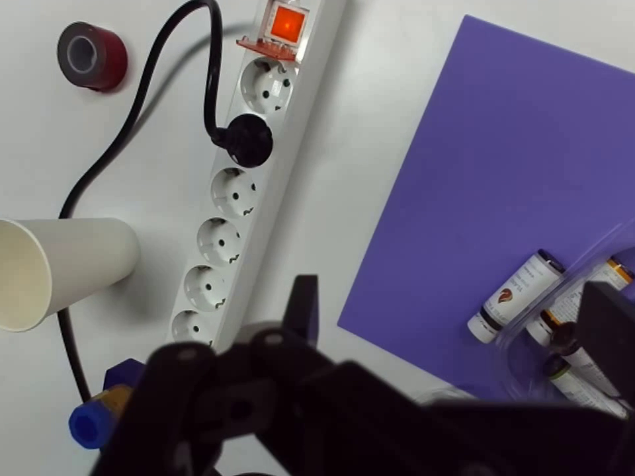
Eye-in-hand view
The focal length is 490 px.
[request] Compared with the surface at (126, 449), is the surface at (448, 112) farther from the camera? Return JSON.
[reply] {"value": true}
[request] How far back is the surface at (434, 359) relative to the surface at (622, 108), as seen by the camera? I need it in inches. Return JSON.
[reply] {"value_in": 3.0}
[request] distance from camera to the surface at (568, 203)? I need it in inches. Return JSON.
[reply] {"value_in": 12.9}
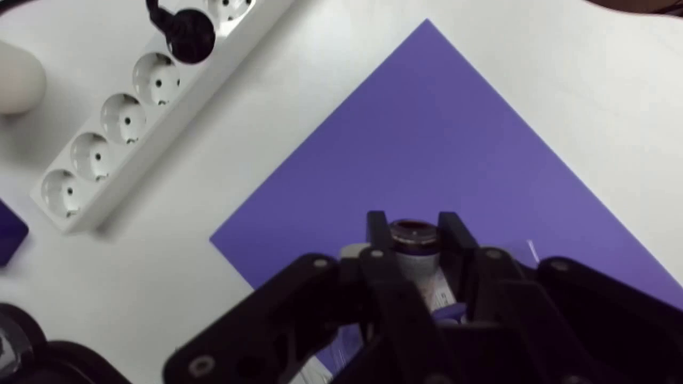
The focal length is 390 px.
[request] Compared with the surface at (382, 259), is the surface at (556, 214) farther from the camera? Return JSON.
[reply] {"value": true}
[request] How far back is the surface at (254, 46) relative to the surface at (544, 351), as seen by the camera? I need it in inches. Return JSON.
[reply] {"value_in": 9.7}
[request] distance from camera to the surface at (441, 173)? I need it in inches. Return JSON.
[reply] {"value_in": 12.3}
